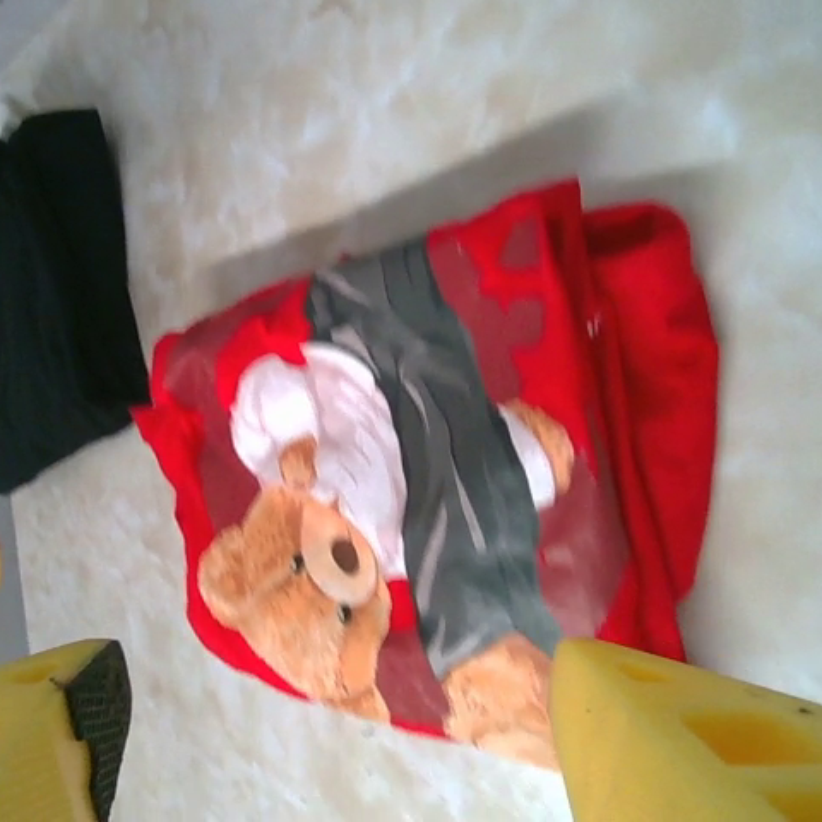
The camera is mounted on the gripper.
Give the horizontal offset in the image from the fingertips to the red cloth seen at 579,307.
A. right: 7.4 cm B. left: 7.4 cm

A. right: 7.4 cm

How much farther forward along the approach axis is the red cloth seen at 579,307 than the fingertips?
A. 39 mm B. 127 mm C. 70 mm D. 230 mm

B. 127 mm

